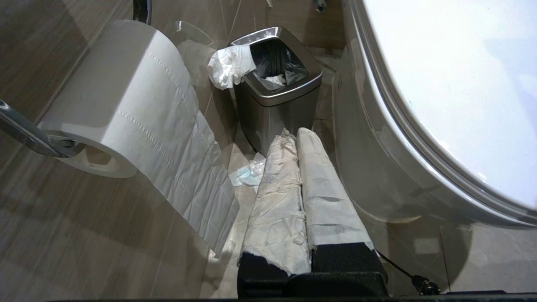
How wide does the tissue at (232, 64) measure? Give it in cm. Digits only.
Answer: 10
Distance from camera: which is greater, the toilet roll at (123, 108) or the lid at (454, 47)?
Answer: lid
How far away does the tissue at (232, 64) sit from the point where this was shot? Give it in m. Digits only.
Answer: 0.62
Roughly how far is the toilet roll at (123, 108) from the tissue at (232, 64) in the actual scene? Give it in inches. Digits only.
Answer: 19
